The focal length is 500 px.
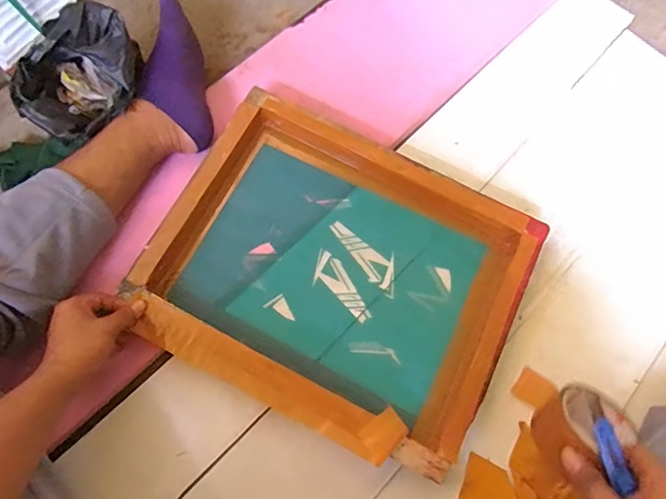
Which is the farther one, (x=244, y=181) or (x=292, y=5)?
(x=292, y=5)

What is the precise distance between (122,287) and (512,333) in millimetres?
501

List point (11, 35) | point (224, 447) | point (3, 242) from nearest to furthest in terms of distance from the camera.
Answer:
point (3, 242), point (224, 447), point (11, 35)

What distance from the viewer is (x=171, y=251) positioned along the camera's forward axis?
649mm

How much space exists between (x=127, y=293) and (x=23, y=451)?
20.4 cm

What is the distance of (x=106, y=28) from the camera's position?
0.627m

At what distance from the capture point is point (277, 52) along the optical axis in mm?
779

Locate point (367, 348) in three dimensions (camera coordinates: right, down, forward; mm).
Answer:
(43, 126, 642)

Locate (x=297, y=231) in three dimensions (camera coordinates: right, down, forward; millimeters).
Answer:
(-50, -26, 687)

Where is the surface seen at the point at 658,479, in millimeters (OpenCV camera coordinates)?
(267, 189, 426)

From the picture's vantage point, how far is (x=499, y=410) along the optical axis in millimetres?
627

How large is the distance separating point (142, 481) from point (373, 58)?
67.2 centimetres

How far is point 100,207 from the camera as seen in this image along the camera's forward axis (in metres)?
0.618

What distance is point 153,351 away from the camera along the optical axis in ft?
2.048

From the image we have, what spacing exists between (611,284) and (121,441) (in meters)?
0.654

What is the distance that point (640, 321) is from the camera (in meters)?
0.662

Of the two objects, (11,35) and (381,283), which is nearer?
(381,283)

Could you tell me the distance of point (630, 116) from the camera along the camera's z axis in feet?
2.525

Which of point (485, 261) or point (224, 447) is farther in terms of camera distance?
point (485, 261)

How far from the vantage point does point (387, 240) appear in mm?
689

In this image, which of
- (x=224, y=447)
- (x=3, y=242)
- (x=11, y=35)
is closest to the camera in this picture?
(x=3, y=242)

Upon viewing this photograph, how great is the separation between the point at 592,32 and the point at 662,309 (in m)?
0.449

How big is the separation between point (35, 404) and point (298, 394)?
274 mm
